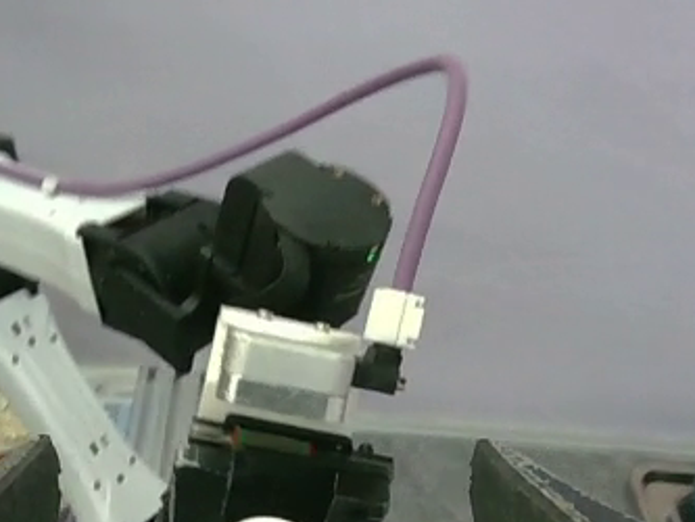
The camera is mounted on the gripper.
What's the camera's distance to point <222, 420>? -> Approx. 11.9 in
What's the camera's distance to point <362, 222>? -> Approx. 13.4 in
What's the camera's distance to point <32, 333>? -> Approx. 22.6 in
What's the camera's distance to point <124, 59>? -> Approx. 27.9 in
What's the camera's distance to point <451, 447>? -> Approx. 35.3 in
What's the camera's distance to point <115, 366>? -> Approx. 35.8 in
